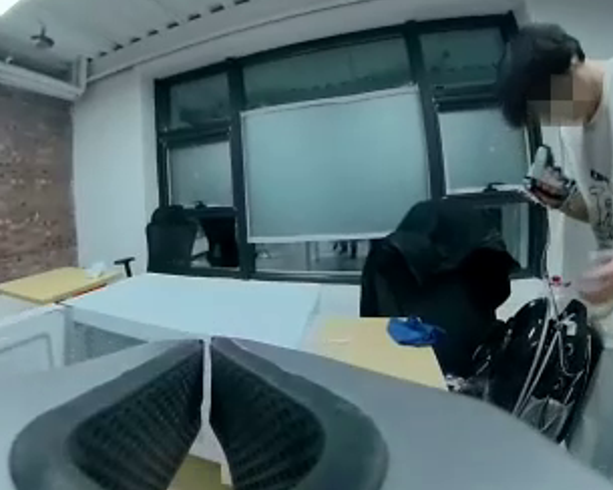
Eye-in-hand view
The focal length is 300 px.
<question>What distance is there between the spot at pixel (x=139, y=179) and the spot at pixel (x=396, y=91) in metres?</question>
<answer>Approximately 2.66m.</answer>
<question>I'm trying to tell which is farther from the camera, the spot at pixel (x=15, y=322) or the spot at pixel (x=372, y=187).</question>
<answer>The spot at pixel (x=372, y=187) is deeper.</answer>
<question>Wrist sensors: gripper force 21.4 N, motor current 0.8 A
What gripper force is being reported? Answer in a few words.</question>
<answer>21.4 N</answer>
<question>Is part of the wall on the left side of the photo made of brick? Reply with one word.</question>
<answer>Yes</answer>
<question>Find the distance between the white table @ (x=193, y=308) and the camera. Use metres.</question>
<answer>Maybe 0.51m.</answer>
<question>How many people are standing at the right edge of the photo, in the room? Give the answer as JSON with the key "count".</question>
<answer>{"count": 1}</answer>
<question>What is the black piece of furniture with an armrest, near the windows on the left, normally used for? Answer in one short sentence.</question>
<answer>It is normally used for sitting on.</answer>
